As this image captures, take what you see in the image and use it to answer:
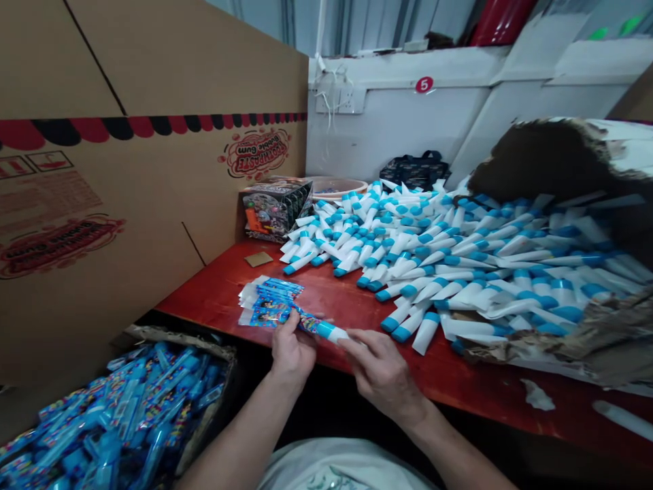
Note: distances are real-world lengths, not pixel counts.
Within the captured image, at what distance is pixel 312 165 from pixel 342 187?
191 millimetres

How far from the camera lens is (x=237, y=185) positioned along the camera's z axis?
0.576 metres

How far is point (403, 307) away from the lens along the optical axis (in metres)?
0.471

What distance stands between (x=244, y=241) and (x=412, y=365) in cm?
59.2

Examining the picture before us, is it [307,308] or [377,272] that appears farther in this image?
[377,272]

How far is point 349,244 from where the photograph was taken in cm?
64.1

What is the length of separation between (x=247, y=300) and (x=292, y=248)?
0.232m

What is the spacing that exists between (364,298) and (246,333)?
10.71 inches

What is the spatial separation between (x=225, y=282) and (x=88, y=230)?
29.4cm

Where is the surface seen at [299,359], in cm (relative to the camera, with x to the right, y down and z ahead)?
(-4.0, 21.9, 30.6)

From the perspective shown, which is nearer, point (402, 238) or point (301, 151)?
point (402, 238)

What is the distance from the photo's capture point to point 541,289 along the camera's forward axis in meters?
0.457

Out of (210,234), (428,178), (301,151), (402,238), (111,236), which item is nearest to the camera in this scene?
(111,236)

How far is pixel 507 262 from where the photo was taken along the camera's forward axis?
1.739 ft

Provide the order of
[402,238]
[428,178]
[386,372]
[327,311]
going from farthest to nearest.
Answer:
[428,178] → [402,238] → [327,311] → [386,372]

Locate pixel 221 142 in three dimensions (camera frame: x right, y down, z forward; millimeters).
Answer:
(-236, -306, 470)

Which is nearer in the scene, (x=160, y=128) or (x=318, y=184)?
(x=160, y=128)

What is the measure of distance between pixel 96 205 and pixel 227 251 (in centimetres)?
35.3

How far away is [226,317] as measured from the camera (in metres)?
0.432

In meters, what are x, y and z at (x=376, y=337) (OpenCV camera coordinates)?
(0.067, 0.164, 0.292)

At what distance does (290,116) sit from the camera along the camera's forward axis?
0.725 metres

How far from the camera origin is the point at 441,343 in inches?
16.66

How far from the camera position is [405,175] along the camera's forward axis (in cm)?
81.1
